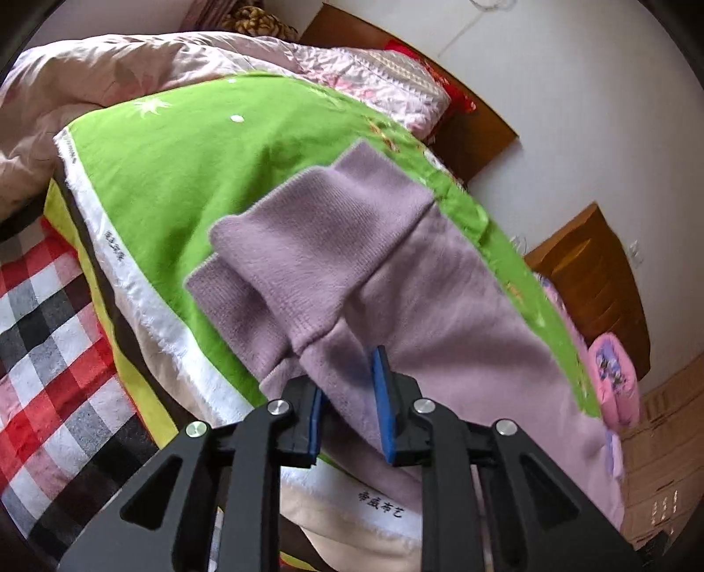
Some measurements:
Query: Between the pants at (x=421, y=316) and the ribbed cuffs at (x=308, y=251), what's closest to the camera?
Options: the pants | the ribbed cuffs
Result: the ribbed cuffs
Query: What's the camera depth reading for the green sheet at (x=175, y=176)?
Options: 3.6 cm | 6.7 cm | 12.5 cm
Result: 12.5 cm
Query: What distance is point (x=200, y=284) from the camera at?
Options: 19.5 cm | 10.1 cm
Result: 10.1 cm
